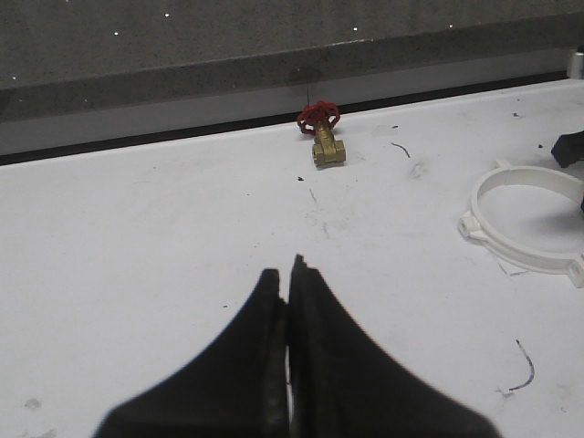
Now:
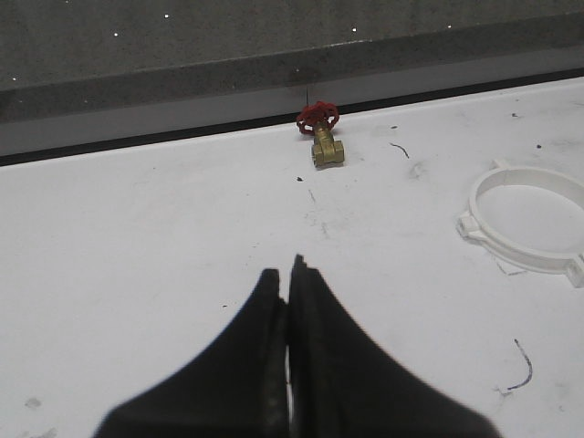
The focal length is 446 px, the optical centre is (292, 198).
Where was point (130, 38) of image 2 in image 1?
[131, 37]
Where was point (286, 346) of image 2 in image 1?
on the gripper
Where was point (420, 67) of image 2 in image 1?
[421, 67]
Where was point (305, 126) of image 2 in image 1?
[306, 125]
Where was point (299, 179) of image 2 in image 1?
[300, 178]
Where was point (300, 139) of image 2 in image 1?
[301, 138]
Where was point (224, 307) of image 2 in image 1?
[225, 307]
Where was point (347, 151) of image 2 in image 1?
[348, 151]
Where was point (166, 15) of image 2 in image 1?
[166, 14]
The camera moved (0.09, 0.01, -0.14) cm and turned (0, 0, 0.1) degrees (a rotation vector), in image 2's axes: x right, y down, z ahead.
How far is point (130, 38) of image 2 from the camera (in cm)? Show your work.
In image 1: (131, 37)
Lens distortion: small
Without the rotation = (131, 37) rotated by (0, 0, -0.1) degrees = (131, 37)
Disparity in x = 131 − 130 = 1 px, too small to triangulate
Depth ≈ 56.2 cm
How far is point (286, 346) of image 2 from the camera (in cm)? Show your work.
In image 1: it moves with the camera, so can't triangulate
Depth ≈ 10.7 cm
